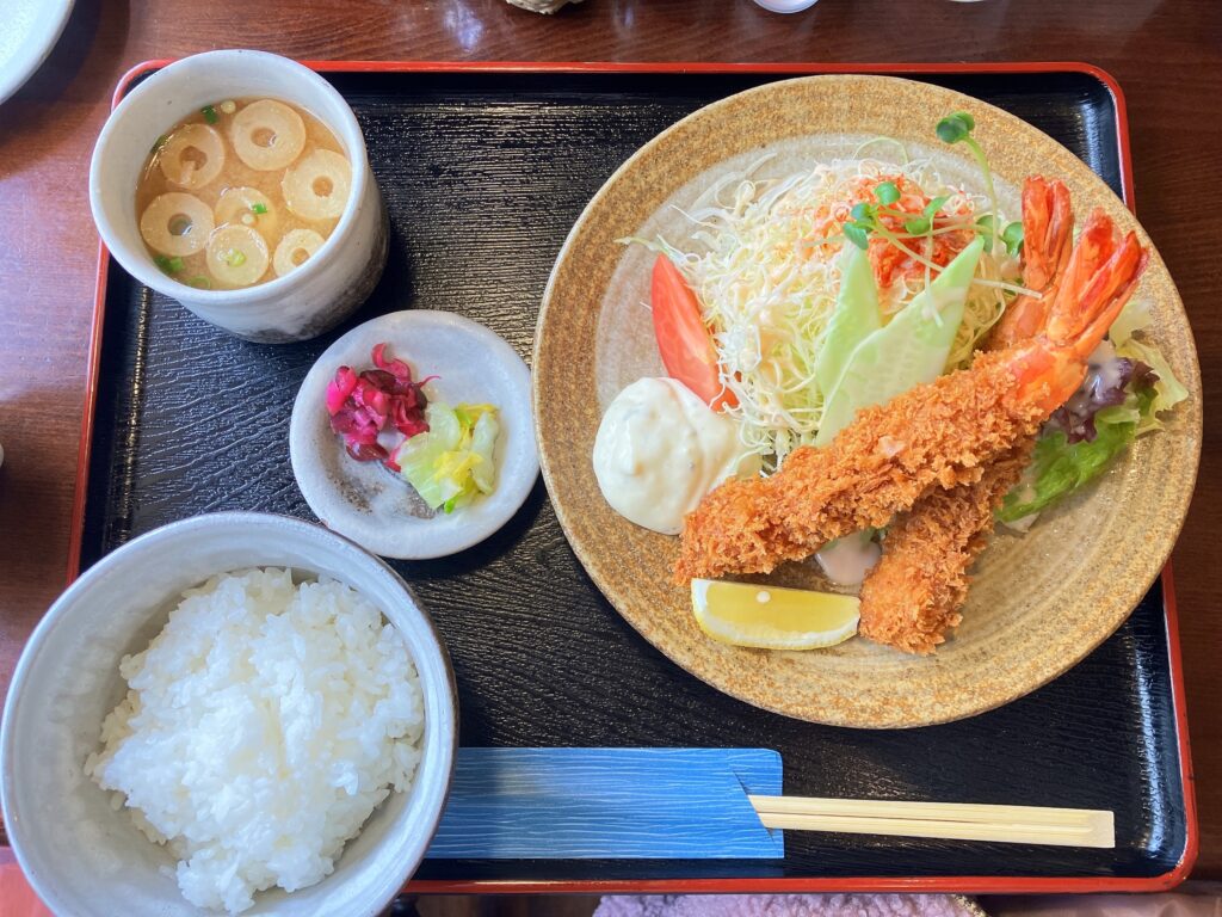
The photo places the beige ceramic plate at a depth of 41.7 cm.
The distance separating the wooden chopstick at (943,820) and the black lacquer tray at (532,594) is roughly 17.6 cm.
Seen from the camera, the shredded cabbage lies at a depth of 43.8 cm.
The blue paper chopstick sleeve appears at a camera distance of 40.1 cm.
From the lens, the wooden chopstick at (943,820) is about 40.1 cm away.
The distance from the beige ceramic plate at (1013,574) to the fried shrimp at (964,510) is 3.8 cm.
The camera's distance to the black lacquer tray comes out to 42.4 cm.
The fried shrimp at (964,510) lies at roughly 40.3 cm from the camera.
